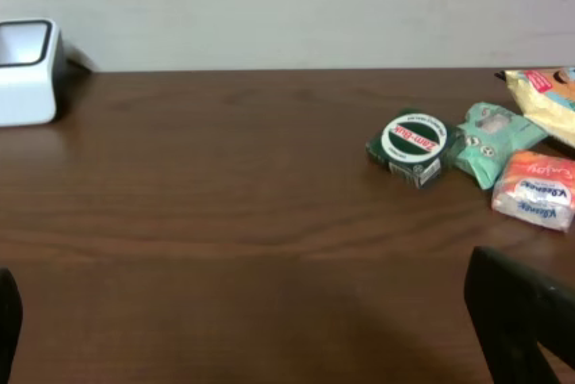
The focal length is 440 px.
the crinkled turquoise plastic packet @ [500, 131] lateral offset from jaws (inches; positive means right): 10
forward distance from the jaw tips along the tool axis to the crinkled turquoise plastic packet @ [500, 131] (inches): 12
depth to the small orange packet @ [539, 187] (inches): 13
